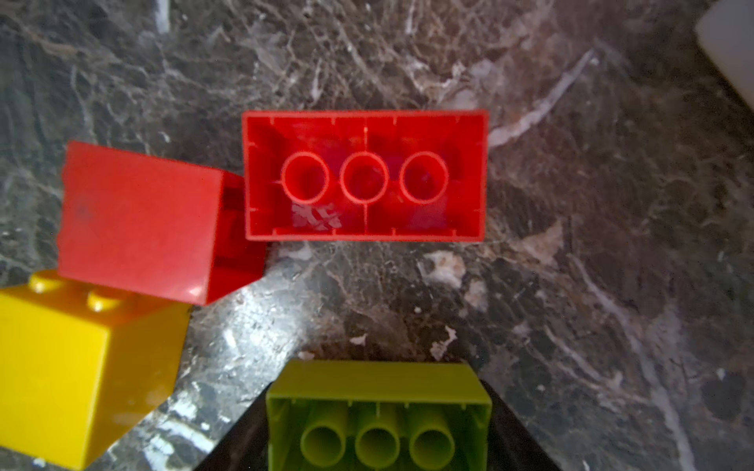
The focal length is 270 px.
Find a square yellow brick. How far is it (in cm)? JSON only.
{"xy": [92, 342], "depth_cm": 6.6}
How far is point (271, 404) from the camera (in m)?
0.079
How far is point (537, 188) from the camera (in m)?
0.092
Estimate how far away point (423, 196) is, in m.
0.085
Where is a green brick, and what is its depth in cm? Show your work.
Position in the image: (436, 401)
Edge pixels: (268, 415), (490, 415)
Span in the image = 490 - 268 = 222 px
True span: about 6.4 cm
Depth = focal length * true span / span in the image = 270 * 6.4 / 222 = 7.8 cm
